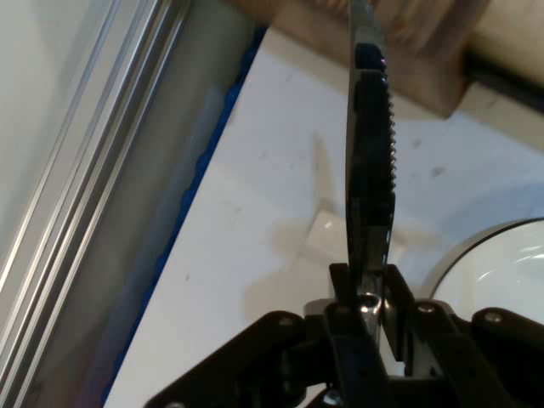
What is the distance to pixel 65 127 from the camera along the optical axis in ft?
1.740

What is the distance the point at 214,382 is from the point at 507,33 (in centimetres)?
26.2

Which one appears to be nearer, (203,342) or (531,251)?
(531,251)

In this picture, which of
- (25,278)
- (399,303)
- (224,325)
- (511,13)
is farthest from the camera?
(25,278)

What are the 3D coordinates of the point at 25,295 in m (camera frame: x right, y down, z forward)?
(-0.254, 0.095, 0.536)

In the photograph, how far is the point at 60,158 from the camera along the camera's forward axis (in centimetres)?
53.0

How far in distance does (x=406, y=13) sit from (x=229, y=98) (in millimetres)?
431

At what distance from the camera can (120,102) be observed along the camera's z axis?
51.8 centimetres

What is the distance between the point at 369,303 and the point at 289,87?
1.030 ft

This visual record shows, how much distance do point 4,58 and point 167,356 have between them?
31.5cm

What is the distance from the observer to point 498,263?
0.368 m

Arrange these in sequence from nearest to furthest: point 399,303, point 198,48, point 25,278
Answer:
point 399,303 → point 25,278 → point 198,48

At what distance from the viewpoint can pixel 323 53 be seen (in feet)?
1.427

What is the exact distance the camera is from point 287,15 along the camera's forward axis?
385 mm

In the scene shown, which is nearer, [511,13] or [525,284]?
[511,13]

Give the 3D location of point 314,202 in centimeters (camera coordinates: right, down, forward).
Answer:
(3.5, -0.1, 43.4)

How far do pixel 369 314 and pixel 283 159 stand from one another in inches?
11.50

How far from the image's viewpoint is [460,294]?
372mm

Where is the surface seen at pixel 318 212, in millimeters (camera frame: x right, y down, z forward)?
(39, 8, 433)

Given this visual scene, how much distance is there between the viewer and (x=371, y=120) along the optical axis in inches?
5.81

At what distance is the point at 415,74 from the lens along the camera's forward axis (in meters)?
0.328

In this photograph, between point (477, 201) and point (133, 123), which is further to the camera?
point (133, 123)

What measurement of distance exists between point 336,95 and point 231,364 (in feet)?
1.145
